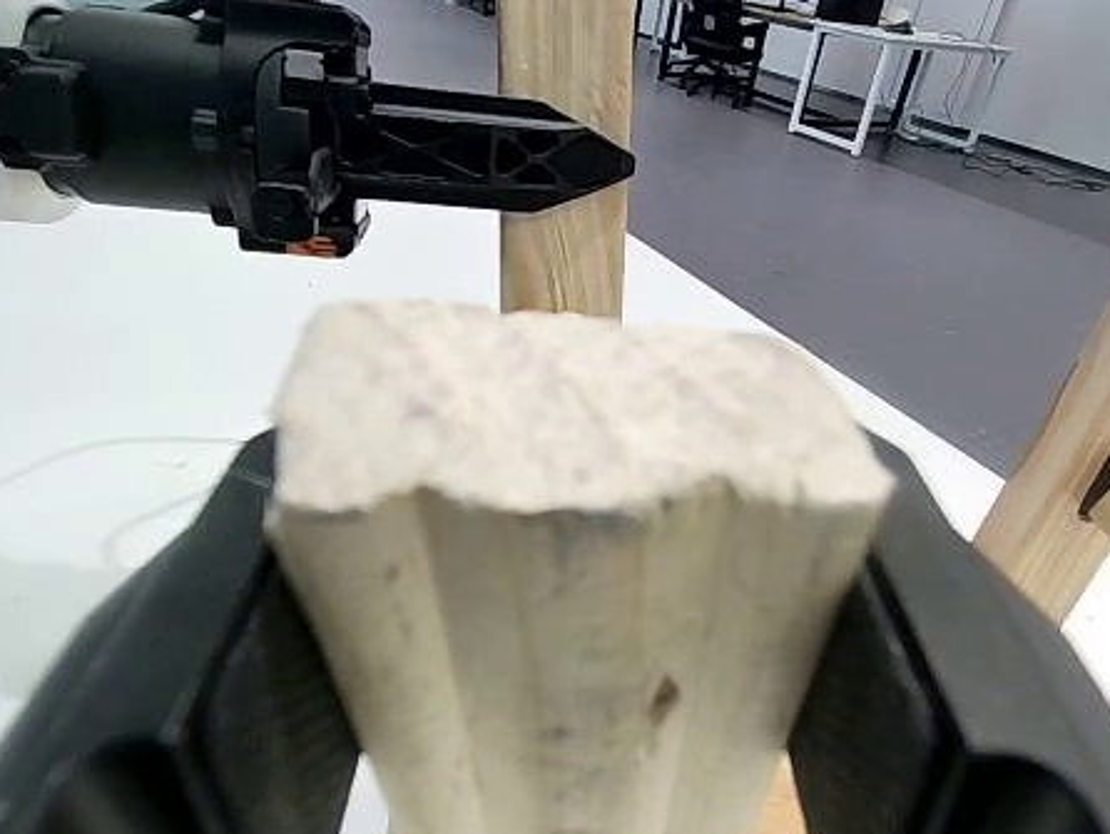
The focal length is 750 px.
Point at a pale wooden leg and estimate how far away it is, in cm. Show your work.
Position in the image: (573, 538)
Endpoints: (299, 599), (823, 633)
Span in the image = sqrt((823 - 299)^2 + (633 - 599)^2) = 525 px
Physical span ≈ 4.4 cm
Depth = focal length * physical span / span in the image = 750 * 4.4 / 525 = 6.3 cm
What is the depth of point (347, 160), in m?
0.186
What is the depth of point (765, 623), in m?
0.065
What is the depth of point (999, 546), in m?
0.237
